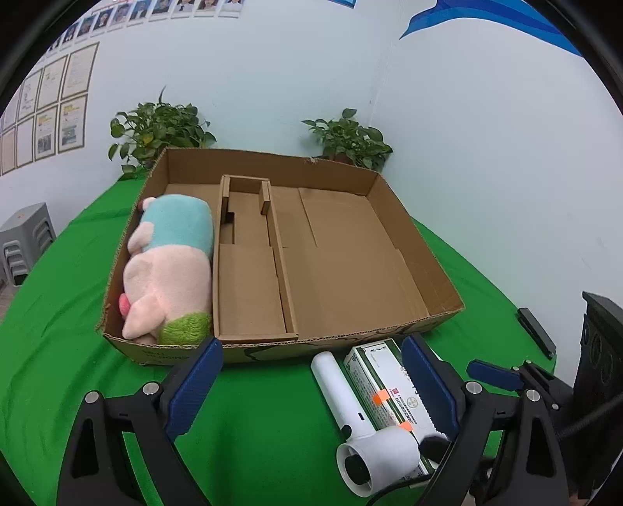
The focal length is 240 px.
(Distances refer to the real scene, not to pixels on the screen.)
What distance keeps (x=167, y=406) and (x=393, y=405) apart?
0.249 metres

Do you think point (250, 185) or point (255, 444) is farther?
point (250, 185)

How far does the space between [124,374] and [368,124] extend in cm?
153.7

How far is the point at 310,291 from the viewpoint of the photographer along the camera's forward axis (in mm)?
373

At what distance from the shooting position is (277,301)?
296 millimetres

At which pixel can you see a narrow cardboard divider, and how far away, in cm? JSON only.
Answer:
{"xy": [249, 218], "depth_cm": 38.3}

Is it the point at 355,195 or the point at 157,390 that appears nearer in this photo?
the point at 157,390

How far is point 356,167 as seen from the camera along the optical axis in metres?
0.511

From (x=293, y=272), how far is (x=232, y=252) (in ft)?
0.357

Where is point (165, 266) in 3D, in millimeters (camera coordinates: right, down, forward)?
(-156, -2, 223)

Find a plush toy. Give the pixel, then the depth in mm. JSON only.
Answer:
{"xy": [171, 269], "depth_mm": 227}

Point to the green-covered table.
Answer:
(58,350)

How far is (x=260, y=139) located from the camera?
3.793ft

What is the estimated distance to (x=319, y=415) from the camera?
24.2cm

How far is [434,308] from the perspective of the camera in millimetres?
397

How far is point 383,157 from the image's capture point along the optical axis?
3.629ft

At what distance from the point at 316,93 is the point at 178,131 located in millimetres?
746

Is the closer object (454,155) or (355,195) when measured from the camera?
(355,195)

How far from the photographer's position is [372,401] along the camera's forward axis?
9.82 inches

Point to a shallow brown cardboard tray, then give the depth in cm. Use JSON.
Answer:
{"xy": [421, 257], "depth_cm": 42.9}

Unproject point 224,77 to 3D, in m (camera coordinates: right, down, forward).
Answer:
(-0.428, -0.957, 0.851)
